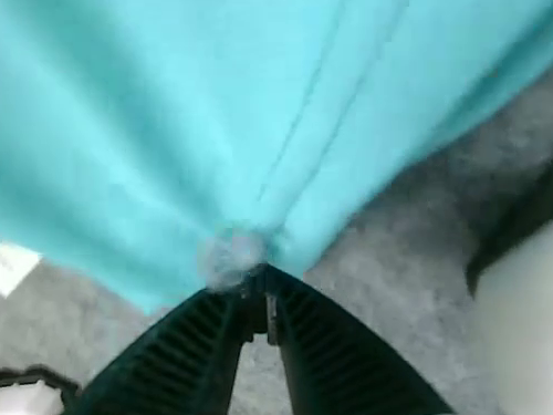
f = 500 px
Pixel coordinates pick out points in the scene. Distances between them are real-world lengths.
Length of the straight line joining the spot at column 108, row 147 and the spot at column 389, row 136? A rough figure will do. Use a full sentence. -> In the real scene, the spot at column 108, row 147 and the spot at column 389, row 136 are separated by 8 cm, point to point.
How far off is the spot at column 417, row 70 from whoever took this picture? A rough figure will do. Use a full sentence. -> In camera coordinates, the spot at column 417, row 70 has a depth of 11 cm.
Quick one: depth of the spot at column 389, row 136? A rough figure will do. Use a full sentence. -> Relative to the camera, the spot at column 389, row 136 sits at a depth of 12 cm.
